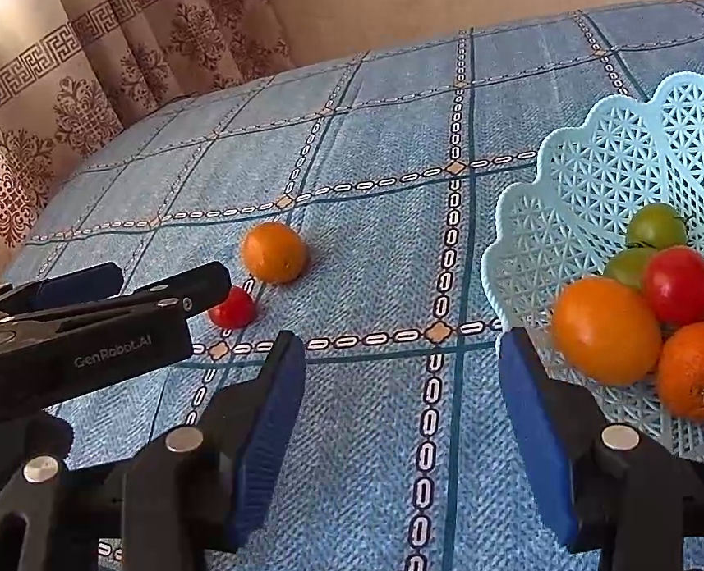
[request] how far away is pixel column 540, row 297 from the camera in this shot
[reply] About 19.4 centimetres
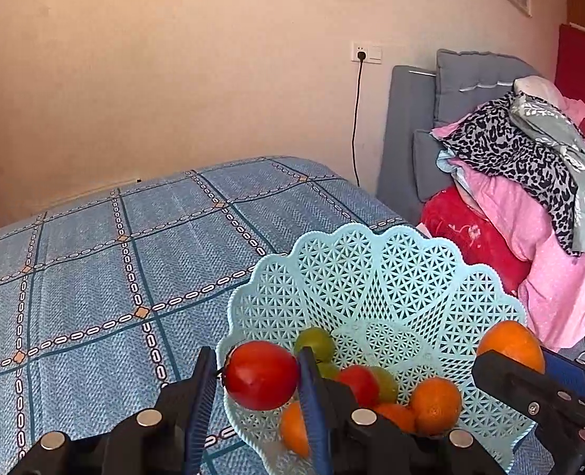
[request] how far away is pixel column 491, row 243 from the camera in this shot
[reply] About 113.6 centimetres
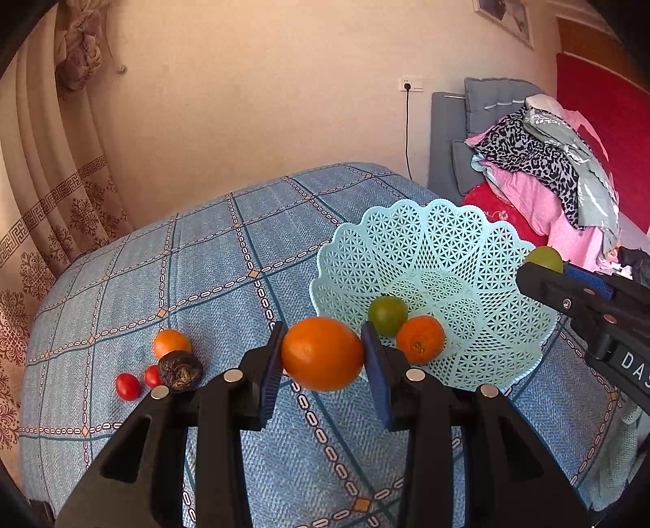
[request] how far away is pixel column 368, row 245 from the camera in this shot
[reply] About 26.3 centimetres
